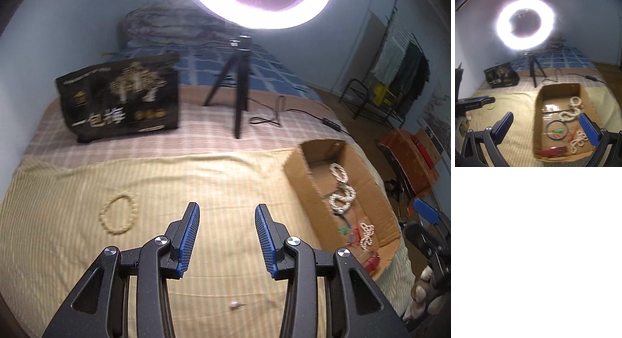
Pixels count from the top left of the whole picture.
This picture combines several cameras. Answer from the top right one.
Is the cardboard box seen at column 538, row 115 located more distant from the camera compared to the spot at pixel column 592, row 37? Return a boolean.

False

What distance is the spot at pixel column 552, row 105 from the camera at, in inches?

Close to 11.8 in.

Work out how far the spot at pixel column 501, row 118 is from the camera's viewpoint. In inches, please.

11.5 in or so.

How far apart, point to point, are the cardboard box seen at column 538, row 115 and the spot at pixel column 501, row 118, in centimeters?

17.6 cm or so.

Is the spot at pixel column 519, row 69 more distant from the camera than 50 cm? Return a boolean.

True

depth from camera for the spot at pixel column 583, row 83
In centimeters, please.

About 38.3 cm from the camera.

